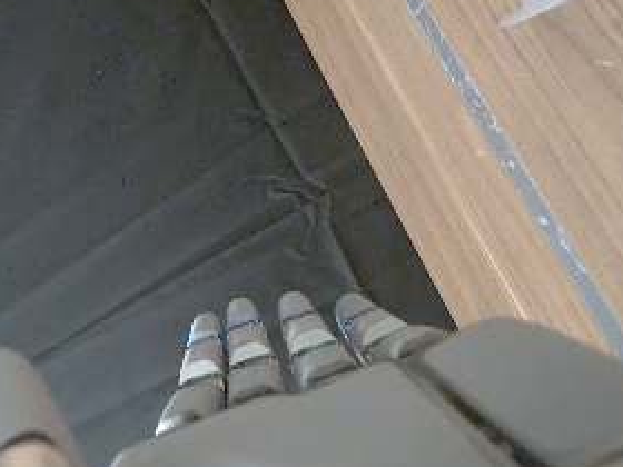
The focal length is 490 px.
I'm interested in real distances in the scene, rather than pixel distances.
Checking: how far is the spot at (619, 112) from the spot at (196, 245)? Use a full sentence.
From the spot at (619, 112) to the spot at (196, 245) it is 44.8 centimetres.
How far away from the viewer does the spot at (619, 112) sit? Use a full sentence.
The estimated depth of the spot at (619, 112) from the camera is 26.2 centimetres.
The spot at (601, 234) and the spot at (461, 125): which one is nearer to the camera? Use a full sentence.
Of the two, the spot at (601, 234) and the spot at (461, 125), the one nearest the camera is the spot at (601, 234).
